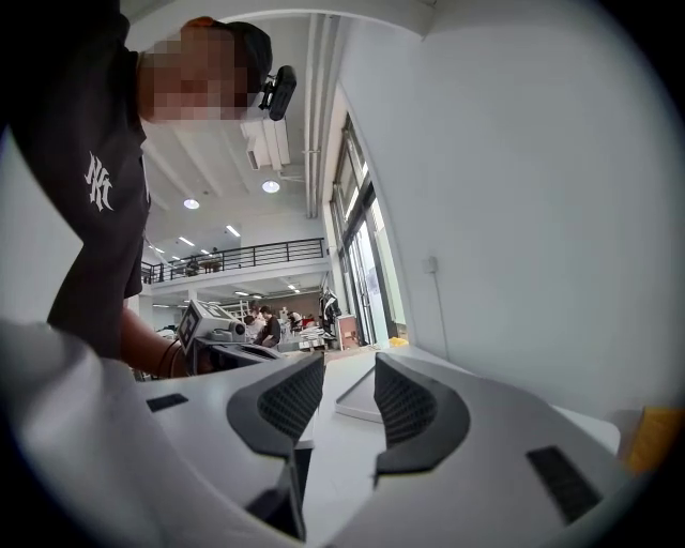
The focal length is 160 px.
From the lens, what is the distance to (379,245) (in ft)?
7.582

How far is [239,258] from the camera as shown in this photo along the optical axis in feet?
15.824

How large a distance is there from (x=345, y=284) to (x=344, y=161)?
3184 mm

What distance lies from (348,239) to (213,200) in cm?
499.7

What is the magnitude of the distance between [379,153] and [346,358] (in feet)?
5.642

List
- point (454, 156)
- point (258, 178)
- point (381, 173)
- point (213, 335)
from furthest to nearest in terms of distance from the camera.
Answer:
point (258, 178)
point (381, 173)
point (454, 156)
point (213, 335)

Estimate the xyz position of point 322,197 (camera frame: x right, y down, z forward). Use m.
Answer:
(-0.655, -2.314, 4.601)

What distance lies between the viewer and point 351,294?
152.86 inches

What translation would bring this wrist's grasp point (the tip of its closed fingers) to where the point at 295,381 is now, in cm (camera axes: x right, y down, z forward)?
(-1.9, 0.5, -3.1)

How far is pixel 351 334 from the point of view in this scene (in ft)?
11.896

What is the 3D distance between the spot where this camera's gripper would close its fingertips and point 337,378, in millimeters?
853

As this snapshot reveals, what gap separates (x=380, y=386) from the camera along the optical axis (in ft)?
0.281

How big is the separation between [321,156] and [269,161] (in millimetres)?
1503

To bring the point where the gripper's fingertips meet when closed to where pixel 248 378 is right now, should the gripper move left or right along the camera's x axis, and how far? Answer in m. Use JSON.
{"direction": "left", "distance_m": 0.039}

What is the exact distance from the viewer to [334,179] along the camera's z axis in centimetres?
408.8

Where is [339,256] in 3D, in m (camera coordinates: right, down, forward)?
(-0.126, -0.486, 4.537)

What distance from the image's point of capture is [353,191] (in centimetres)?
326.9

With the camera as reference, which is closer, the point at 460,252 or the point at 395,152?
the point at 460,252

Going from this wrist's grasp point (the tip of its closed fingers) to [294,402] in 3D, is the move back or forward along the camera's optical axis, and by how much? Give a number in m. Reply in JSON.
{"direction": "back", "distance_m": 0.033}

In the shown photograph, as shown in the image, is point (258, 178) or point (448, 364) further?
point (258, 178)

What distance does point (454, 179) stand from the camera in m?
0.610

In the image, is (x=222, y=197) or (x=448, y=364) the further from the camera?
(x=222, y=197)

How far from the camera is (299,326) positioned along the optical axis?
4.880 meters

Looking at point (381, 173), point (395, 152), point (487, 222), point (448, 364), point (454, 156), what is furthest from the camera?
point (381, 173)

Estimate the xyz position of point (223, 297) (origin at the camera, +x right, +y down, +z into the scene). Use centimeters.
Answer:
(-432.3, 84.2, 492.7)

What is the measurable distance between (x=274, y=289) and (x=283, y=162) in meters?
4.021

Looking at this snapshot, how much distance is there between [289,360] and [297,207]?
19.747ft
